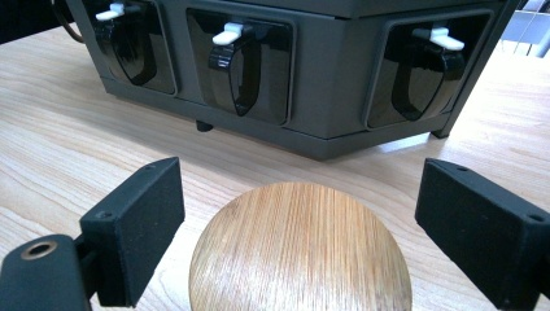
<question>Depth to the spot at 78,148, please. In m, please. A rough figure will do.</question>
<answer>~0.23 m</answer>
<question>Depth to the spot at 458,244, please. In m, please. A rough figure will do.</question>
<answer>~0.08 m</answer>
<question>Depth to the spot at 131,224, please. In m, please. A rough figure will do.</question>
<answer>~0.07 m</answer>
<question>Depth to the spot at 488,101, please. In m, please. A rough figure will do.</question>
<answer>~0.30 m</answer>
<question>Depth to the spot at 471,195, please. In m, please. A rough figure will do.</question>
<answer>~0.07 m</answer>
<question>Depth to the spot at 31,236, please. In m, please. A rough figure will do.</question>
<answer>~0.17 m</answer>
